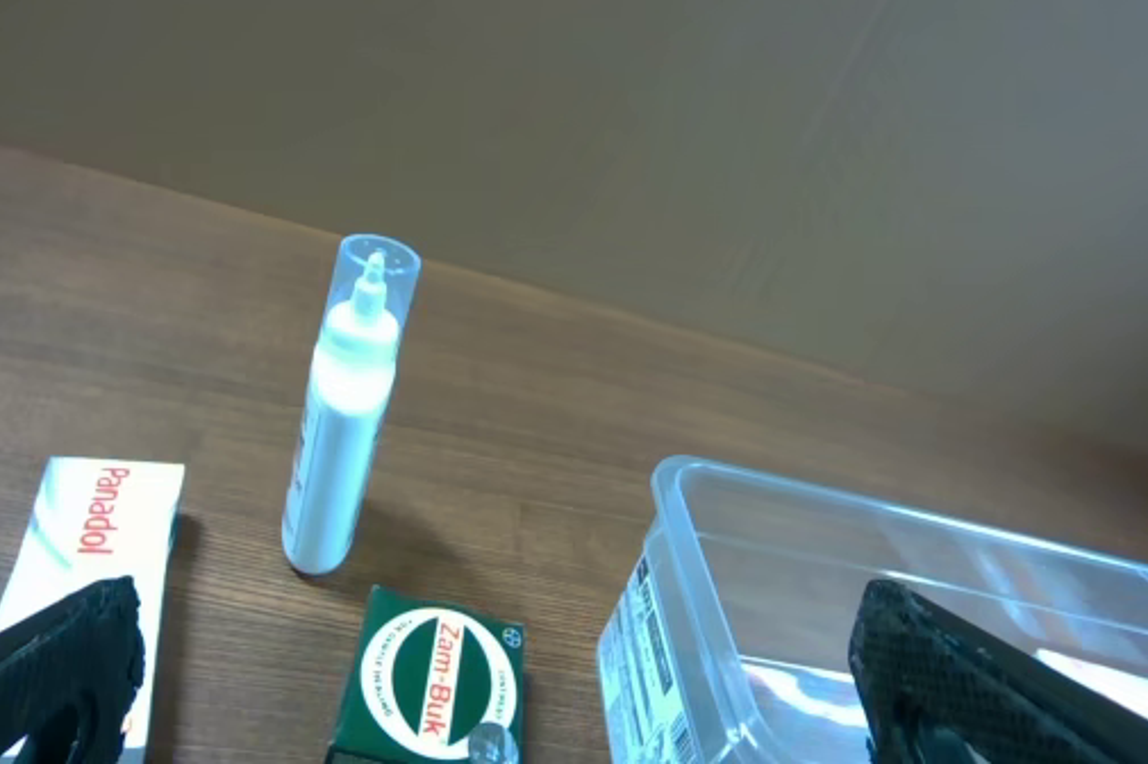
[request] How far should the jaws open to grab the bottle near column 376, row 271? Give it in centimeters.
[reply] 2.8 centimeters
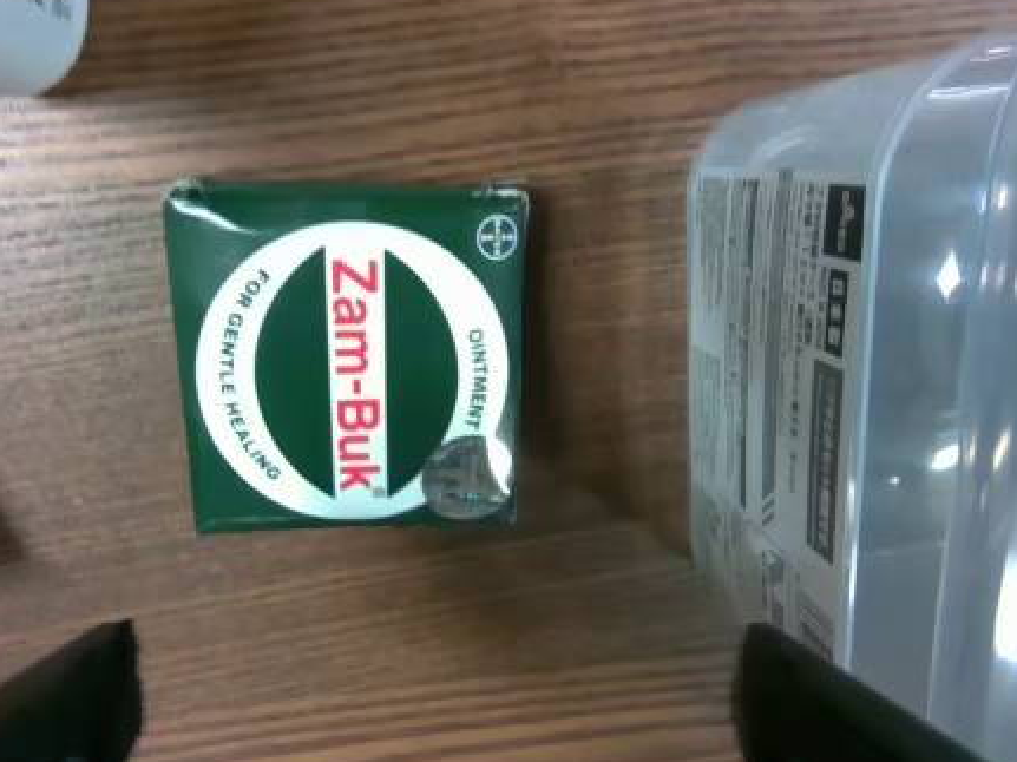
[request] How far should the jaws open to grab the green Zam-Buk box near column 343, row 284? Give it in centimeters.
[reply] 5.9 centimeters
